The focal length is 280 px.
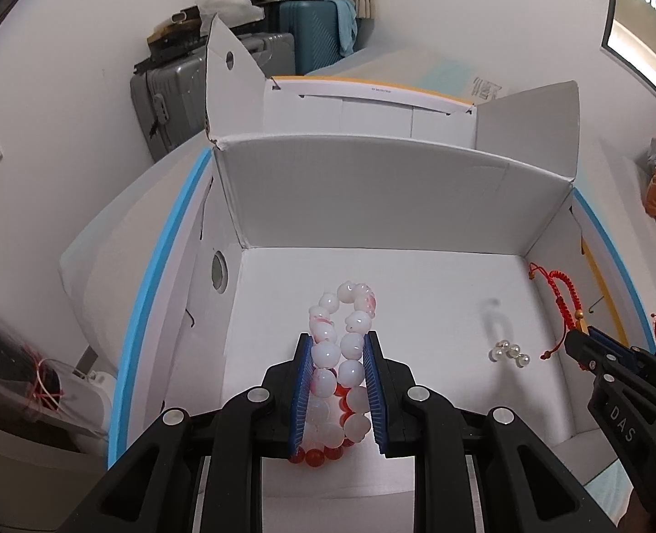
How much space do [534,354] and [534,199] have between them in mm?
151

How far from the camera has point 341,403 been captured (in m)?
0.104

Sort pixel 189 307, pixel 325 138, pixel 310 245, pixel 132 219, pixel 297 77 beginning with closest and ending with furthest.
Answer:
pixel 189 307, pixel 325 138, pixel 310 245, pixel 132 219, pixel 297 77

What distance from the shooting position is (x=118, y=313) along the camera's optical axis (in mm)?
236

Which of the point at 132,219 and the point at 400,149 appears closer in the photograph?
the point at 400,149

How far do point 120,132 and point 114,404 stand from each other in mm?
803

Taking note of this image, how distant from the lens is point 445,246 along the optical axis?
0.272 meters

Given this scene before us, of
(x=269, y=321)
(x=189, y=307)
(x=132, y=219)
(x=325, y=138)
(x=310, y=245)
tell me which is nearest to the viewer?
(x=189, y=307)

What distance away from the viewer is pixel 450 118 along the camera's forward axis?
0.375 meters

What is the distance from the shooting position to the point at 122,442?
72 mm

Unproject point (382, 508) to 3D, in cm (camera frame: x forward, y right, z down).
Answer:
(14.2, 3.7, 17.3)

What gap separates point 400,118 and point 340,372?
0.396 m

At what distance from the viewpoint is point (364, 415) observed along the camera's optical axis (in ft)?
0.341

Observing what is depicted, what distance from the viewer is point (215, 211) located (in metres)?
0.195

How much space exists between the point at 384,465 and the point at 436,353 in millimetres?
101

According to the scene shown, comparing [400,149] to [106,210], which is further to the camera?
[106,210]

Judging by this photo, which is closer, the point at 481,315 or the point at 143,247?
the point at 481,315

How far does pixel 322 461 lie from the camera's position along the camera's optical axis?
159 mm

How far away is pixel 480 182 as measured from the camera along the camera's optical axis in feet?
0.680

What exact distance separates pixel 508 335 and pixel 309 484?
0.217 meters

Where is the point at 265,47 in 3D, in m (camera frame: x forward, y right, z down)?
(0.578, -0.175, -0.598)

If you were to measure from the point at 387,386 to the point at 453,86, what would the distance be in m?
0.934

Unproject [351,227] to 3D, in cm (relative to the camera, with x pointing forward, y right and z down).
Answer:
(25.2, 2.1, -3.5)
